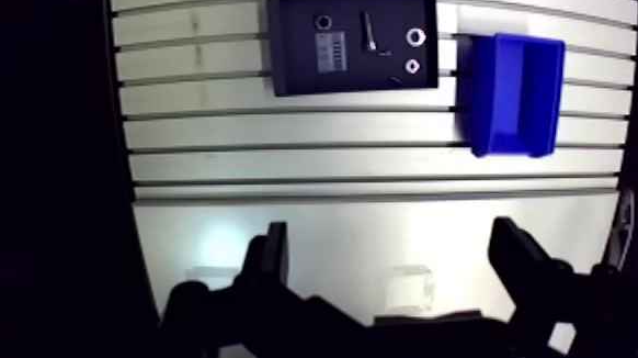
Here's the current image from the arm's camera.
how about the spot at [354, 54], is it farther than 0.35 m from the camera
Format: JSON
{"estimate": true}
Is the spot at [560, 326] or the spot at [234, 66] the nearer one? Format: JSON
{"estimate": "spot at [234, 66]"}
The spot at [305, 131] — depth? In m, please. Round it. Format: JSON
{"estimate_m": 0.56}
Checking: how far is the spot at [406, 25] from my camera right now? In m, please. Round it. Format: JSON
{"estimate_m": 0.51}
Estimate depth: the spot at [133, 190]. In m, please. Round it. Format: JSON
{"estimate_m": 0.59}
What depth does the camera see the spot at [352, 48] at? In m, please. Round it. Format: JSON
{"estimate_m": 0.52}
